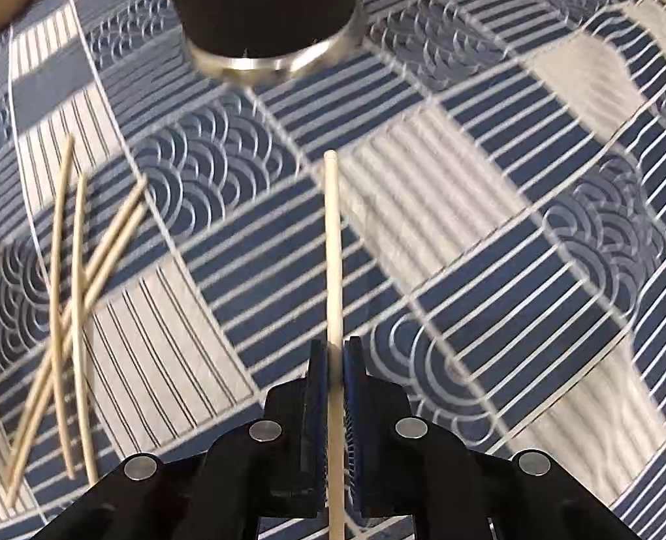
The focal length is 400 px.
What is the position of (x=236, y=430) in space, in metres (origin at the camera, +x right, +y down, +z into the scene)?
(-0.020, 0.034, 0.079)

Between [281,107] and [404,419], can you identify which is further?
[281,107]

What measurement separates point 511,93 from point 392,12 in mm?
93

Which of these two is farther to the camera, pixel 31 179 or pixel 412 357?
pixel 31 179

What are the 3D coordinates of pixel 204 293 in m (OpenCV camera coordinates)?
(-0.057, 0.011, 0.172)

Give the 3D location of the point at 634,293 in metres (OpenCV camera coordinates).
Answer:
(0.152, 0.014, 0.161)

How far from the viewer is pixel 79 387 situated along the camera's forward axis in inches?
6.28

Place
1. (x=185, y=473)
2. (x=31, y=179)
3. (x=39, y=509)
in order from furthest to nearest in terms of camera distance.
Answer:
1. (x=31, y=179)
2. (x=39, y=509)
3. (x=185, y=473)

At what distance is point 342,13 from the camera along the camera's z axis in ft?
0.622

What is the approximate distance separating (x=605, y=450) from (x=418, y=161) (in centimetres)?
16.8

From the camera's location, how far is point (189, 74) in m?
0.209

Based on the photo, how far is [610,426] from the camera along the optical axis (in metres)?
0.145

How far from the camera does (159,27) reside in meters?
0.225

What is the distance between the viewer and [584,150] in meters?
0.183

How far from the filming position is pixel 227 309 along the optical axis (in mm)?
170

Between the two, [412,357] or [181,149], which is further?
[181,149]

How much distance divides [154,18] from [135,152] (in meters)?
0.124

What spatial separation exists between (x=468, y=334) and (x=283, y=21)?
0.173 meters

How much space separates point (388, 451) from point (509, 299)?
11.0 cm

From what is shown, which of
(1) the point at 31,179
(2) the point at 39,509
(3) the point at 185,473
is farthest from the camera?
(1) the point at 31,179

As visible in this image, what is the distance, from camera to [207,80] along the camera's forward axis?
8.12 inches

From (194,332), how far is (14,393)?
0.120m

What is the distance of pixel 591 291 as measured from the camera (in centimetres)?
16.3
